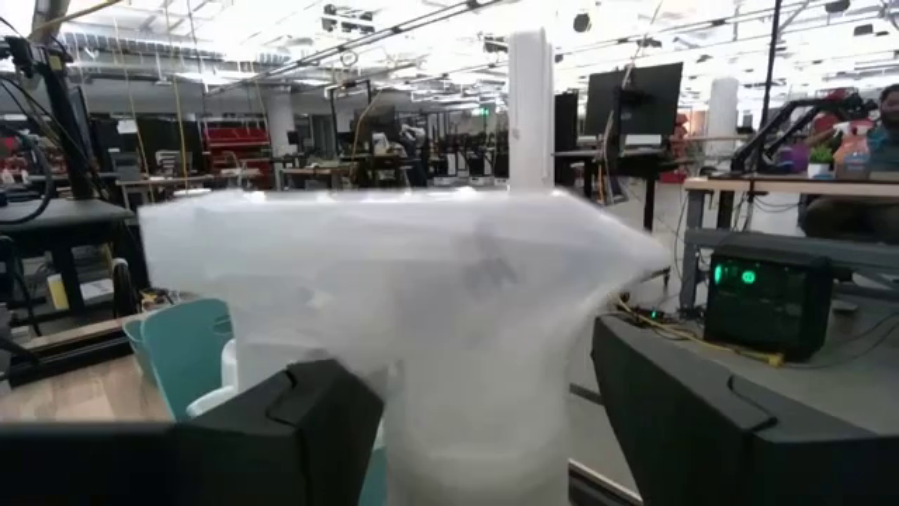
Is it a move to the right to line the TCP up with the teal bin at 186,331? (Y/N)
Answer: N.
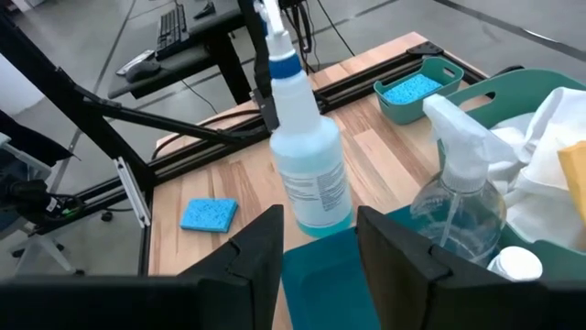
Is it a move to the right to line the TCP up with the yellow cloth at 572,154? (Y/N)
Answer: Y.
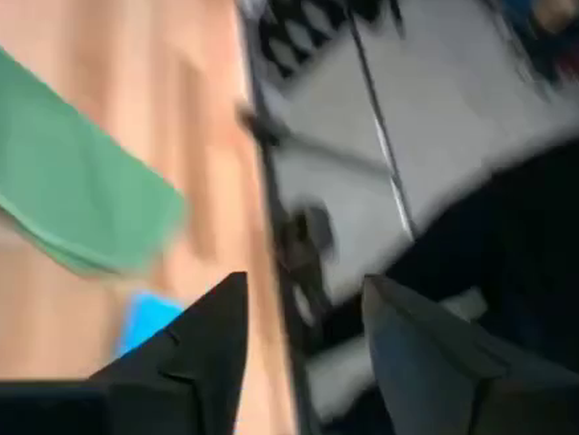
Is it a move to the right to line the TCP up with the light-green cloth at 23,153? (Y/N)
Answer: N.
